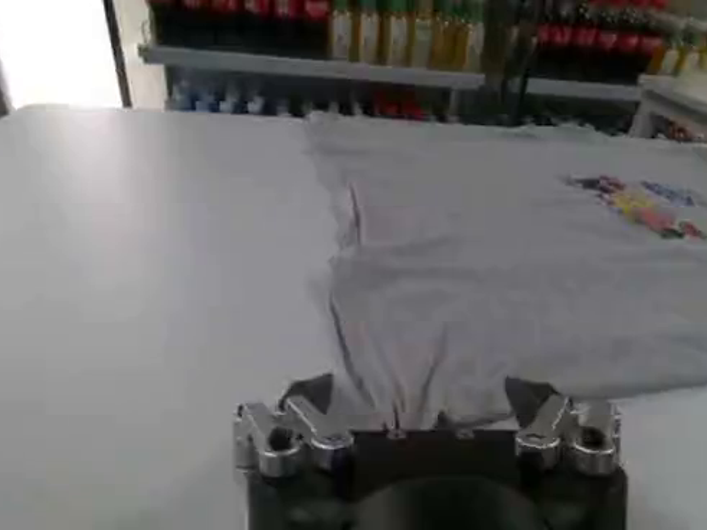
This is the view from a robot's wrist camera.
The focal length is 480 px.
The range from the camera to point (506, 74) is one hundred twenty-four centimetres.
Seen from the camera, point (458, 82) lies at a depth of one hundred thirty centimetres.
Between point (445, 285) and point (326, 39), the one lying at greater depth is point (326, 39).
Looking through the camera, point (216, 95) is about one hundred forty-two centimetres away.
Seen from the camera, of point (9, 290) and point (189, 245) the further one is point (189, 245).
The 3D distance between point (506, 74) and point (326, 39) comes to forty-eight centimetres.
